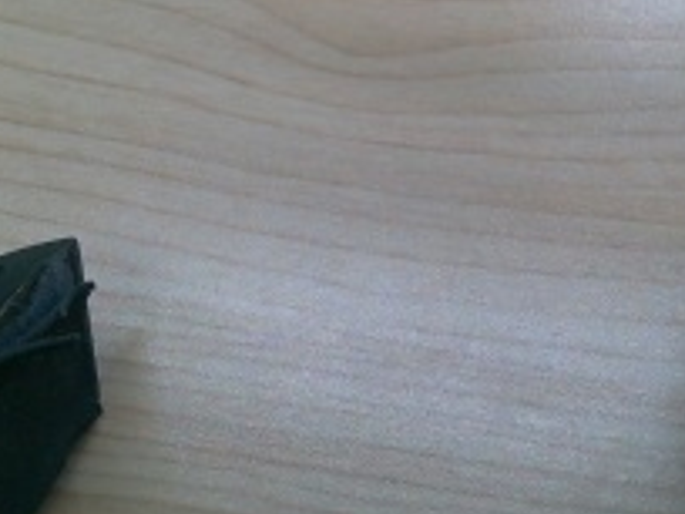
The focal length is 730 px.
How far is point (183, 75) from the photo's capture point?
0.121 metres

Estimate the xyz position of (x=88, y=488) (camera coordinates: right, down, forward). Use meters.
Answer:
(-0.032, 0.030, 0.094)

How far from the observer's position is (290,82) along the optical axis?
119 mm

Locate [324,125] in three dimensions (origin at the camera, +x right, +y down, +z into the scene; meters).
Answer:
(-0.003, -0.021, 0.116)

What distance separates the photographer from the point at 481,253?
4.14 inches

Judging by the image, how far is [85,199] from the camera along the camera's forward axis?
0.366 feet

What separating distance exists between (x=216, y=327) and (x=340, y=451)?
0.024 m

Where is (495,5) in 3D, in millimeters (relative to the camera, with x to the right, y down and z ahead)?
(26, -43, 125)

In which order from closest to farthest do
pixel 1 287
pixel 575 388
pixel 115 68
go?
pixel 1 287
pixel 575 388
pixel 115 68

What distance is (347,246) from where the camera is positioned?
0.106 m

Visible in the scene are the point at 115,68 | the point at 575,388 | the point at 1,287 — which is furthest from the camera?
the point at 115,68

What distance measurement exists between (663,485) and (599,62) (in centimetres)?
6.7

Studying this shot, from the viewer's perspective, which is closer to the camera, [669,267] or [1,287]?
[1,287]

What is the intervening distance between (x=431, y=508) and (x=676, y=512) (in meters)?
0.031

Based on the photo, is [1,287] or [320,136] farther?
[320,136]

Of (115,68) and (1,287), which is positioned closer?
(1,287)

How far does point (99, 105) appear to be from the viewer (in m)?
0.119

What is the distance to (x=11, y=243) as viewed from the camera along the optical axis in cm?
10.9

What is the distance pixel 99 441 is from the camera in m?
0.096

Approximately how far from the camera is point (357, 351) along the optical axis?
0.100m

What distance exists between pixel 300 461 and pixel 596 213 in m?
0.056
